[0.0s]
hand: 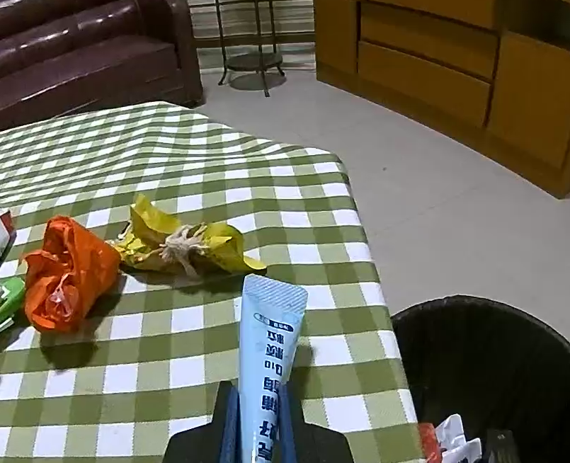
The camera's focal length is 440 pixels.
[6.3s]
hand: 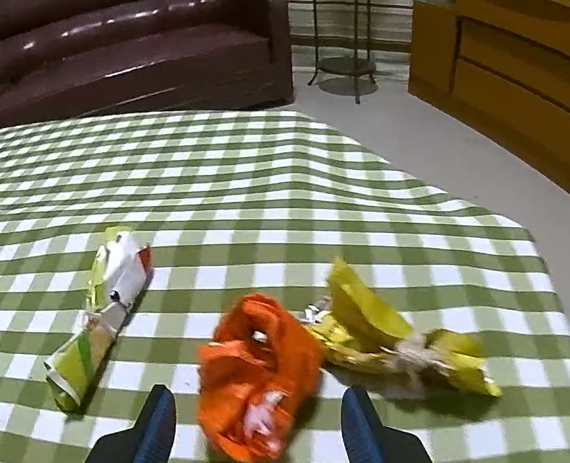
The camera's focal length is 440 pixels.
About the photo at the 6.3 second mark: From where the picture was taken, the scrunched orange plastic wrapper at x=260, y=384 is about 117 millimeters away.
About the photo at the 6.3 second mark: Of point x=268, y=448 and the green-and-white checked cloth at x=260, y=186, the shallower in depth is point x=268, y=448.
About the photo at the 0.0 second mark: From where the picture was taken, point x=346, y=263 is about 180 millimeters away.
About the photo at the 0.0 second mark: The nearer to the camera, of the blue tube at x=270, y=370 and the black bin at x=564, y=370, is the blue tube.
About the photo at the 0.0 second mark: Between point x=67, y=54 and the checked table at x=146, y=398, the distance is 1902 millimeters.
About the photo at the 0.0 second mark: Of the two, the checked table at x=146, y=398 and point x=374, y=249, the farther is point x=374, y=249.
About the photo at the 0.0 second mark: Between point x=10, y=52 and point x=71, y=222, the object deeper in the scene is point x=10, y=52.
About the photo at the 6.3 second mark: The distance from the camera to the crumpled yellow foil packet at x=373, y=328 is 140 millimeters.
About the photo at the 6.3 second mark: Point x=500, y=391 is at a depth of 131 millimeters.
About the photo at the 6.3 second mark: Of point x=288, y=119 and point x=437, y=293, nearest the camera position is point x=437, y=293.
